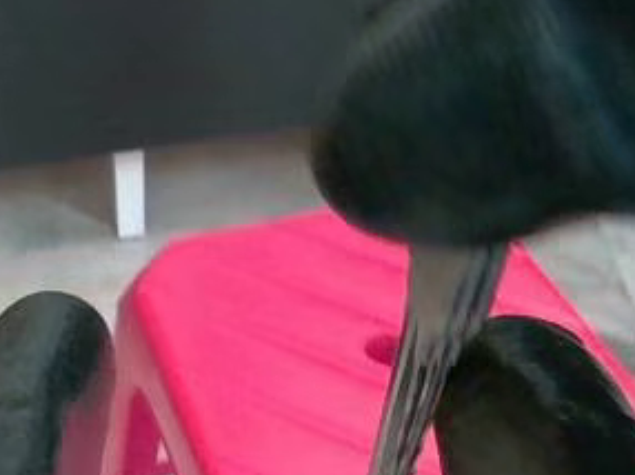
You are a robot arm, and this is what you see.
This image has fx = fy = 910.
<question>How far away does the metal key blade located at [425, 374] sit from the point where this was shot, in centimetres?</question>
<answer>Roughly 9.6 cm.</answer>
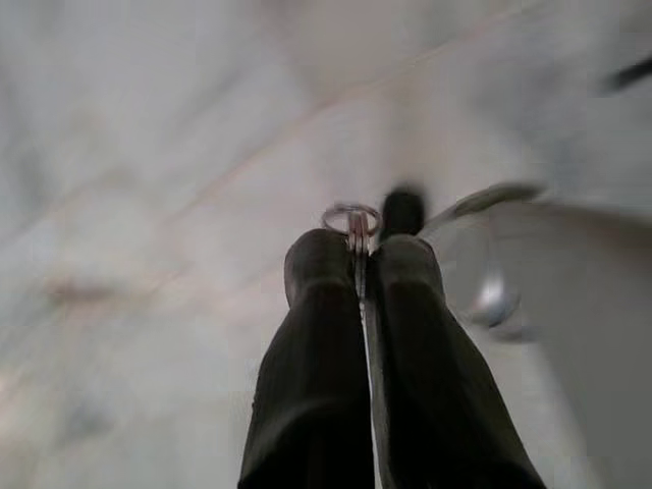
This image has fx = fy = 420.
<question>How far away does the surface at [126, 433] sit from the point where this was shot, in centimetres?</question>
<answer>Roughly 81.6 cm.</answer>
